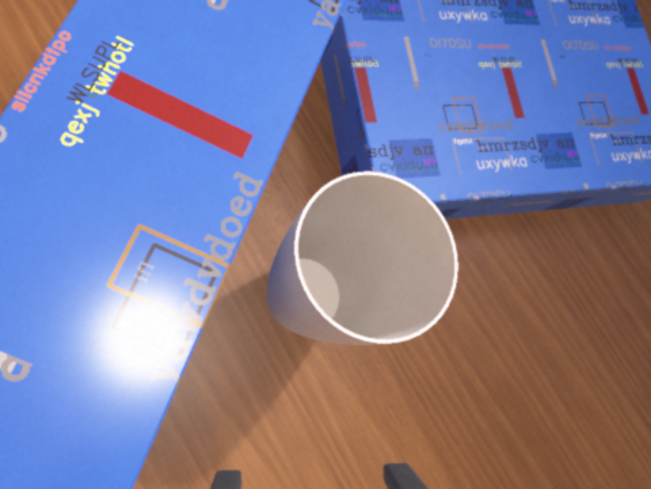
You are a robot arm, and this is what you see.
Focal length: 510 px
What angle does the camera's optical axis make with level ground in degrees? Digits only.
66
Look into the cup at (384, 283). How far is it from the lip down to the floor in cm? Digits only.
9.6
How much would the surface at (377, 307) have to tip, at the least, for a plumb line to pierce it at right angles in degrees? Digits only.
82
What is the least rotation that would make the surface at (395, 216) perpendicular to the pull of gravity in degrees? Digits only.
87
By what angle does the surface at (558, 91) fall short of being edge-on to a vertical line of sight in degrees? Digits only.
90
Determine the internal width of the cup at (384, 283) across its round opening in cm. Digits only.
6.2
